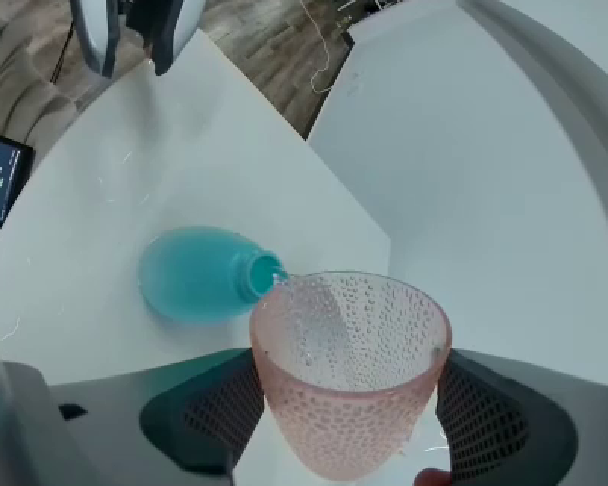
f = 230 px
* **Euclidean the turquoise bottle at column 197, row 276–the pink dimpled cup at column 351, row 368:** 9.8 cm
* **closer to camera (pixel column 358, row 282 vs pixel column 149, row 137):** pixel column 358, row 282
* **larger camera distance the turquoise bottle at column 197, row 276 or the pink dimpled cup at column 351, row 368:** the turquoise bottle
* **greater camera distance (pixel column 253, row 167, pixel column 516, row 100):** pixel column 516, row 100
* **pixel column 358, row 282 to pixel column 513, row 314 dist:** 47.1 cm
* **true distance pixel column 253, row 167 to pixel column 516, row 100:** 93.1 cm
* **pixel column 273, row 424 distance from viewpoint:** 26.1 cm
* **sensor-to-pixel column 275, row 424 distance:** 26.2 cm
